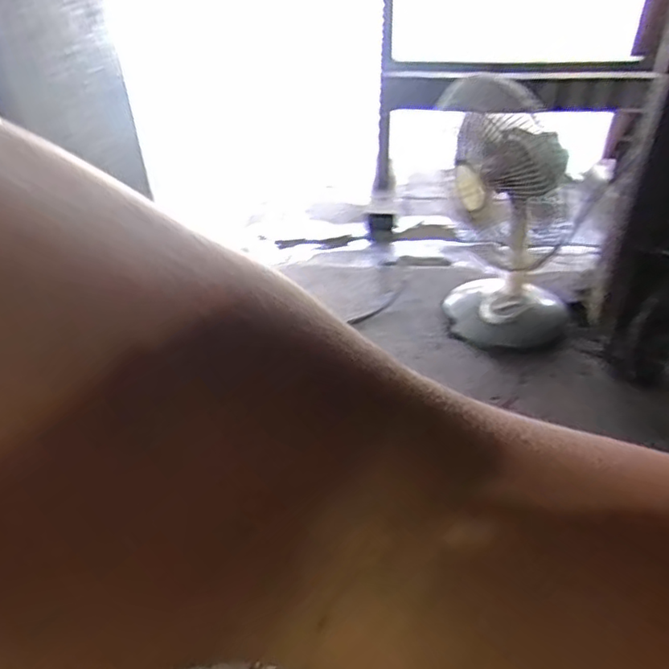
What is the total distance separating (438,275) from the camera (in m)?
1.895

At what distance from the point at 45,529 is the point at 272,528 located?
0.039 metres

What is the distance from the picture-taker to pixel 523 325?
1.663 m

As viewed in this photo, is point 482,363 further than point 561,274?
No

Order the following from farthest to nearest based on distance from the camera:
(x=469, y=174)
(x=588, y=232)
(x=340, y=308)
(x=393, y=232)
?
(x=393, y=232), (x=588, y=232), (x=340, y=308), (x=469, y=174)

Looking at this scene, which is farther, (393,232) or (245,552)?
(393,232)

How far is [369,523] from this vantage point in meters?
0.119

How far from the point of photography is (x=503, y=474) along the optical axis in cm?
12.2

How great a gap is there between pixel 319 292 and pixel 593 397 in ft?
2.573

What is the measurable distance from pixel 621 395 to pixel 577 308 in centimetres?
42.3

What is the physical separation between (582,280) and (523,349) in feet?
1.517

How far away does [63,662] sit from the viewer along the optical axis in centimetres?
10.7

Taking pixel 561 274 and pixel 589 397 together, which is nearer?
pixel 589 397

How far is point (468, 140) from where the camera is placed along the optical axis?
4.871 ft

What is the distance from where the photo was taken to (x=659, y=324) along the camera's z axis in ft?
4.240

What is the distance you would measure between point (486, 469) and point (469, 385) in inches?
57.17

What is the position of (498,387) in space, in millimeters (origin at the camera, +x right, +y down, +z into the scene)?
(398, 127, 1514)

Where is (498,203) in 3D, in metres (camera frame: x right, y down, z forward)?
(0.376, -0.302, 1.438)

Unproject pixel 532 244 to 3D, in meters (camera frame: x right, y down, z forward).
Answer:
(0.818, -0.370, 2.583)

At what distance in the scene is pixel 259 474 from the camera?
118 millimetres

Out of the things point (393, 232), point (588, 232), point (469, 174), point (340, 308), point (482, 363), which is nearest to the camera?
point (469, 174)

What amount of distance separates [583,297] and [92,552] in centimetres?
174.6

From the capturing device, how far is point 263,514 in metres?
0.117
